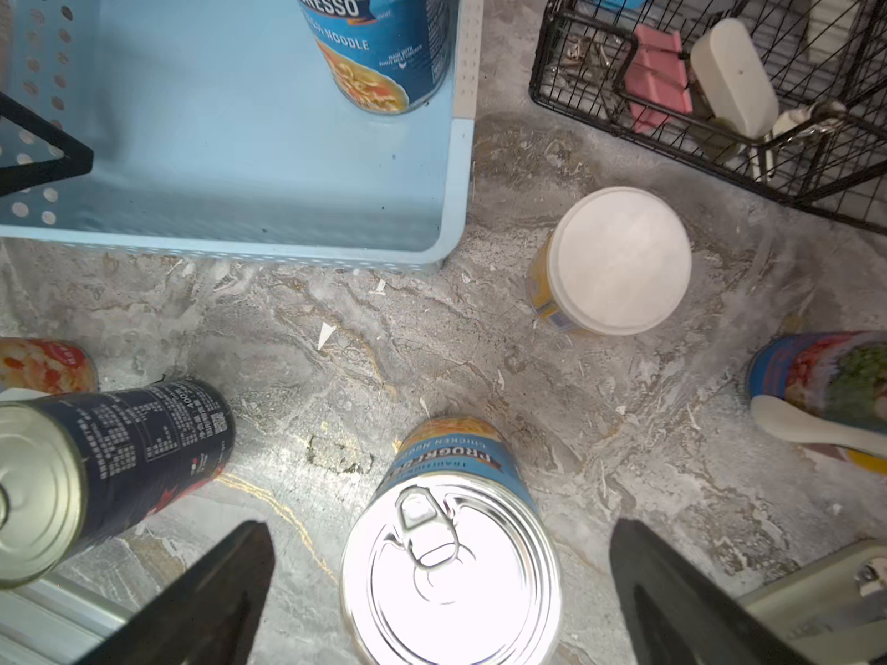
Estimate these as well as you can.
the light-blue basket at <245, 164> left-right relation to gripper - Left
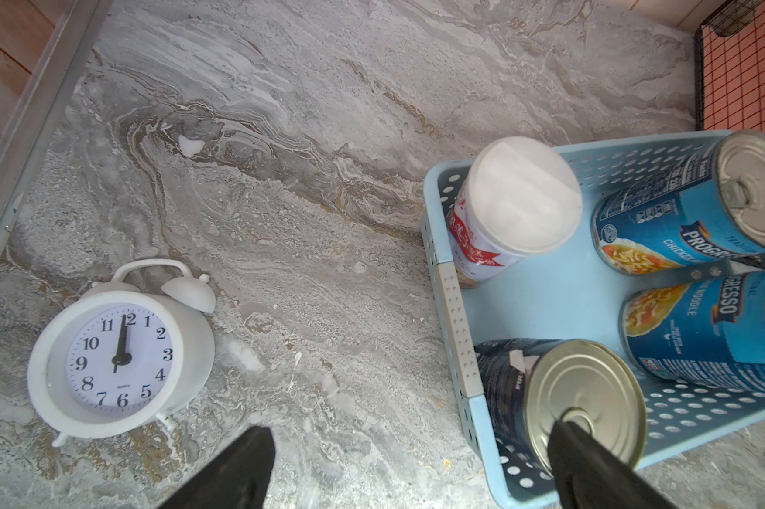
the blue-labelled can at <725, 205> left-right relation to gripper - Right
